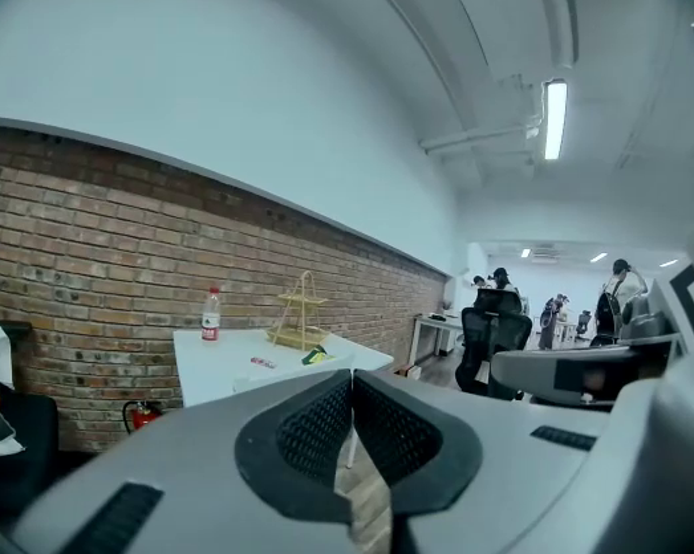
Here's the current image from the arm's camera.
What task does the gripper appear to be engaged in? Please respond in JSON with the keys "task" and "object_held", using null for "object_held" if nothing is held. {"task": "approaching a white table with several items on it", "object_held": null}
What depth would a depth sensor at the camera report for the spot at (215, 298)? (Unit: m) 0.65
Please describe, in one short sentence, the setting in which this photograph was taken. The photograph was taken in an indoor, office-like room with a brick and white wall.
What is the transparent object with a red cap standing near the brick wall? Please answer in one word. Bottle
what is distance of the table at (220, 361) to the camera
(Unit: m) 0.57
